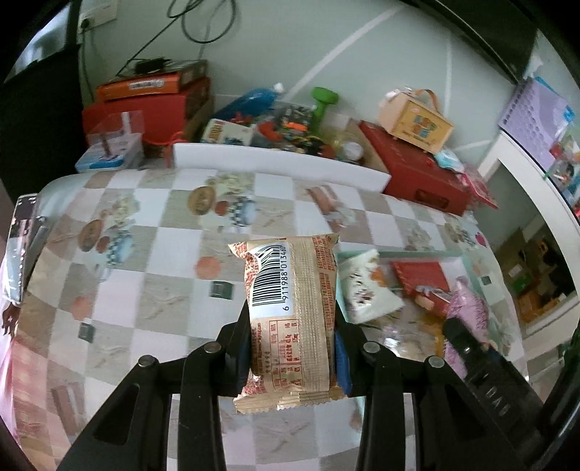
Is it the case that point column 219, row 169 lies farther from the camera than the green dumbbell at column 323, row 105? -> nope
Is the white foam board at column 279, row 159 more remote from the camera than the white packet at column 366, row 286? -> yep
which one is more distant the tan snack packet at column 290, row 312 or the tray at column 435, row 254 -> The tray is further away.
